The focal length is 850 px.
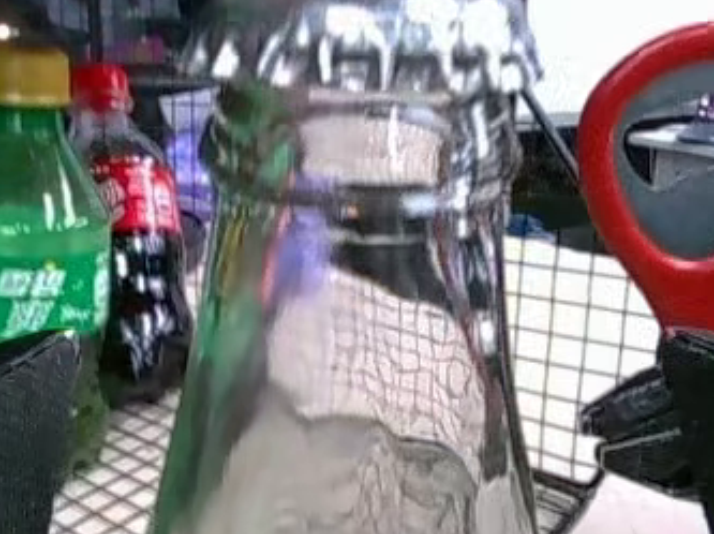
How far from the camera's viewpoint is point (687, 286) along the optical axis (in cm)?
16.5

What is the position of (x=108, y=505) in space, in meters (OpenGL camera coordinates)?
(-0.094, -0.090, -0.312)

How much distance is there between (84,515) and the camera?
0.992ft

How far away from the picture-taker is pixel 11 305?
0.917ft

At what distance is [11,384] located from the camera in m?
0.079

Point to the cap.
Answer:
[367,43]

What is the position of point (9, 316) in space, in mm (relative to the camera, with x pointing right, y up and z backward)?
(-118, -17, -280)

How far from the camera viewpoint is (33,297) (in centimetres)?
28.1

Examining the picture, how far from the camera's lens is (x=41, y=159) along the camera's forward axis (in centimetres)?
29.0

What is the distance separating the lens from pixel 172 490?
0.079m

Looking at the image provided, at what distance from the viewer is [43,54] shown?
0.288 metres
